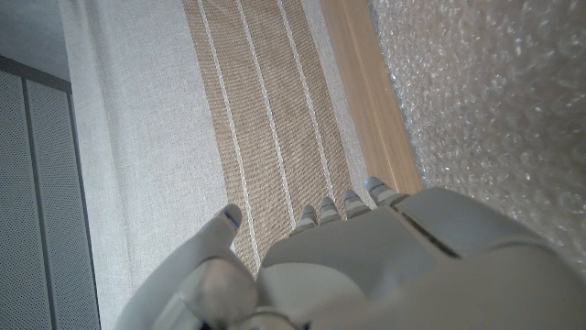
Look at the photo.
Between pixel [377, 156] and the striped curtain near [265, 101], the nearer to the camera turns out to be pixel [377, 156].
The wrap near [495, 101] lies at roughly 0.122 metres from the camera.
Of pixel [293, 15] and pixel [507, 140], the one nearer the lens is pixel [507, 140].
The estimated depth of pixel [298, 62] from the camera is 0.552 metres.
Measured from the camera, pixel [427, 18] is 0.162 metres away.
